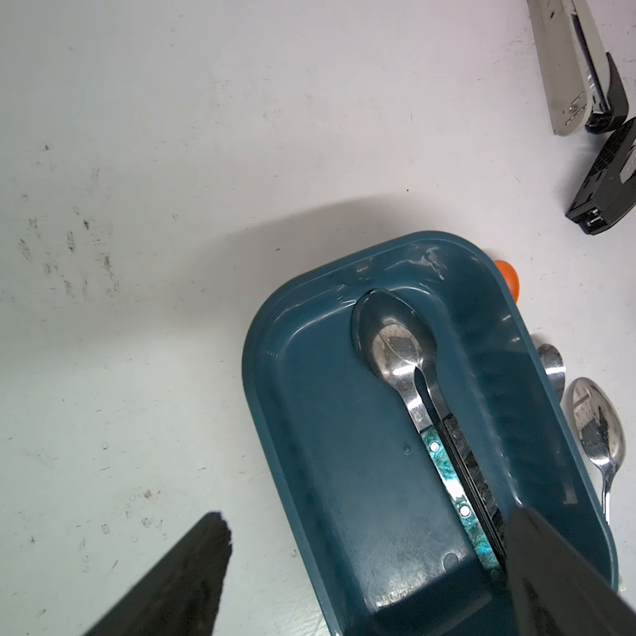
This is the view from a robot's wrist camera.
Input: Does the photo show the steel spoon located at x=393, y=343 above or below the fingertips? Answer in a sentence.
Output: In the photo, the steel spoon located at x=393, y=343 is above the fingertips.
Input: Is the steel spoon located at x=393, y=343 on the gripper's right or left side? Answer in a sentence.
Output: Horizontally, the steel spoon located at x=393, y=343 is offset from the gripper to the right.
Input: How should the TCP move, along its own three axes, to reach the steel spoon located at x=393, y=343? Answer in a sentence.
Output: The TCP reaches the steel spoon located at x=393, y=343 after a tool-frame translation of 14 mm right, 39 mm down and 157 mm forward.
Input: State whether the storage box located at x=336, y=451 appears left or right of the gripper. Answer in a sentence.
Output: Relative to the gripper, the storage box located at x=336, y=451 is on the left.
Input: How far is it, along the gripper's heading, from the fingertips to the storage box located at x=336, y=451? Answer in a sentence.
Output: The storage box located at x=336, y=451 lies ahead of the gripper tips, along the gripper axis, by 124 mm.
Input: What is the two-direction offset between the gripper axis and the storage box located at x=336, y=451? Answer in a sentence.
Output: The in-plane displacement from the gripper axis to the storage box located at x=336, y=451 amounts to 25 mm left and 101 mm down.
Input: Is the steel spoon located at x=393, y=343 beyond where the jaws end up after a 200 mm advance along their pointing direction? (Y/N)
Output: N
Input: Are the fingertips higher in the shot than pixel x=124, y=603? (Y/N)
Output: Y.
